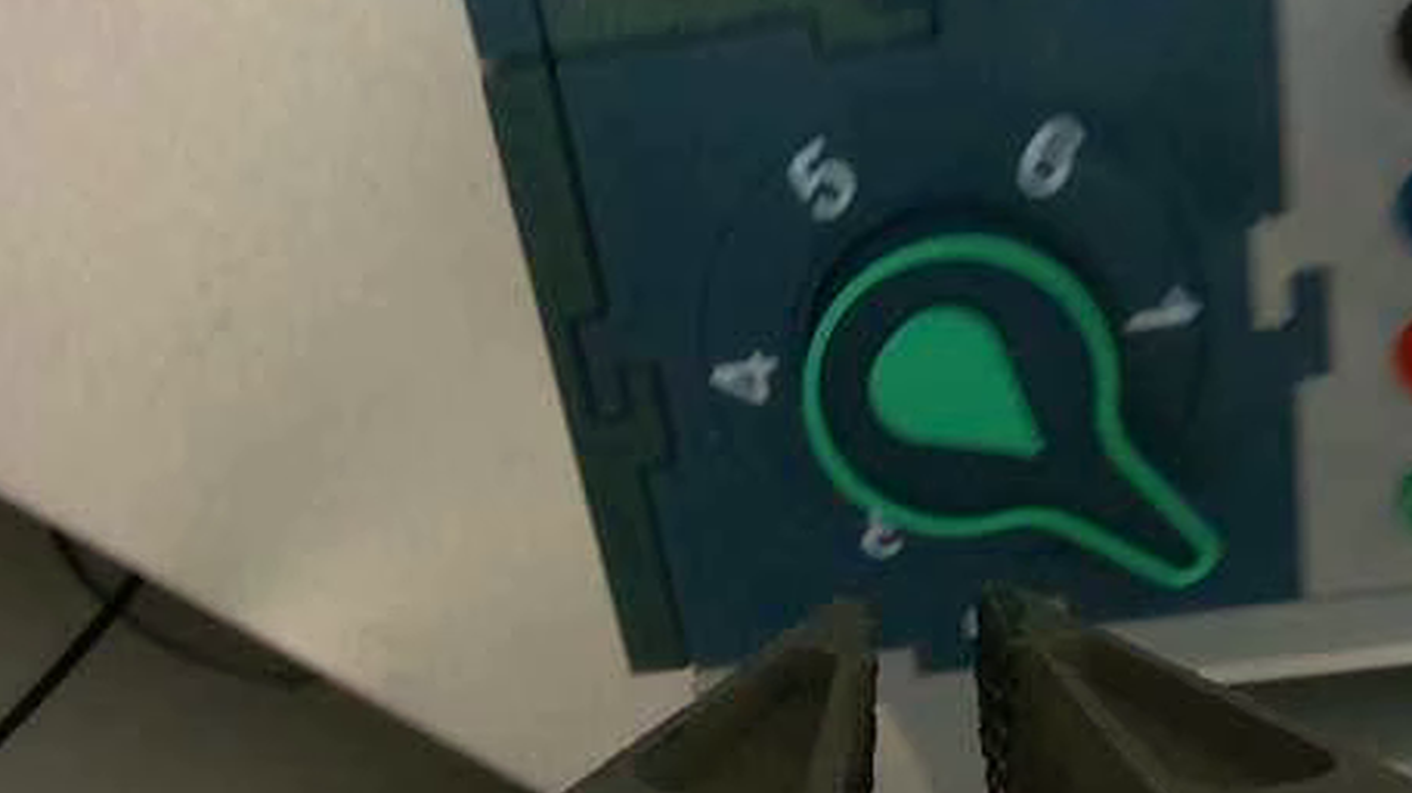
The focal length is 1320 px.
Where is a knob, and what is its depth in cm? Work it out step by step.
Pixel: (952, 410)
Endpoints: (997, 534), (1054, 258)
Size in pixels = √((1054 − 997)² + (534 − 258)²) = 282 px
Actual size ≈ 4.0 cm
Depth = focal length × actual size / size in pixels = 1320 × 4.0 / 282 = 18.7 cm
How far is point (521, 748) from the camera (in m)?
0.33
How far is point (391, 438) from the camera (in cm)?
30.3
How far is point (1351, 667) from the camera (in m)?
0.22
